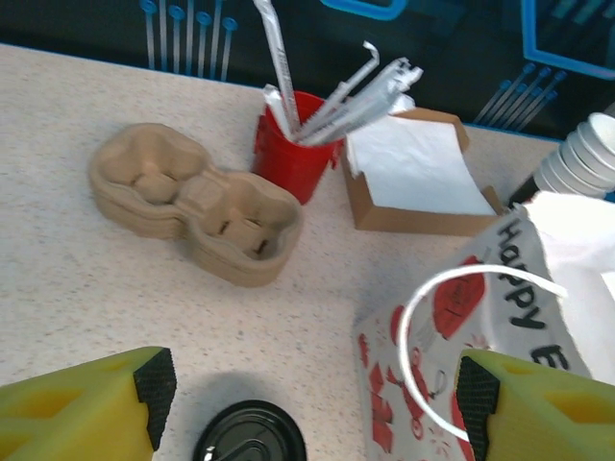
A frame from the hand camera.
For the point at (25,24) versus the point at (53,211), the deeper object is the point at (25,24).
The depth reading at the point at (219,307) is 40.2 centimeters.
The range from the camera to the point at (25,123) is 45.6 centimeters.
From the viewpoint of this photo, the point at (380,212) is 48.1 centimeters away.
